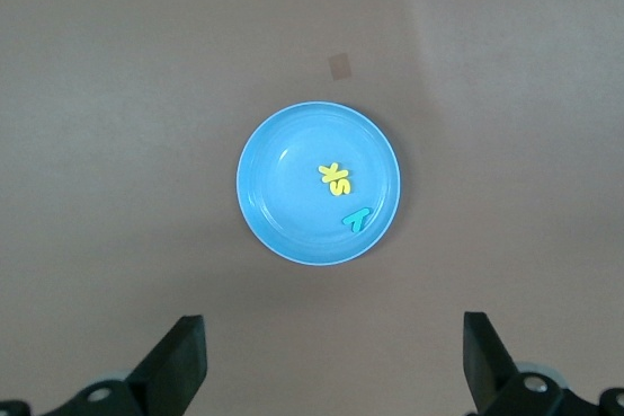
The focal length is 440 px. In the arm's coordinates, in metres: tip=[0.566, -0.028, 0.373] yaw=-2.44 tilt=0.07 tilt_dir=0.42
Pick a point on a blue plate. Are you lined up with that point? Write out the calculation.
Blue plate: pixel (291, 209)
Spot straight below the gripper: (377, 186)
Offset right in the picture ≈ -0.108 m
Offset up in the picture ≈ -0.028 m
Picture right, in the arm's axes = (cos(yaw), sin(yaw)) = (cos(-2.44), sin(-2.44)) = (-0.764, -0.645)
Picture up, in the arm's axes = (-sin(yaw), cos(yaw)) = (0.645, -0.764)
Move = offset right × picture right + offset up × picture up = -0.108 × (-0.764, -0.645) + (-0.028) × (0.645, -0.764) = (0.064, 0.091) m
Target = tip + move = (0.566, -0.028) + (0.064, 0.091) = (0.630, 0.063) m
Length of the move = √(0.064² + 0.091²) = 0.111 m
Lined up (within 0.02 m)? 0.111 ≥ 0.02, so no
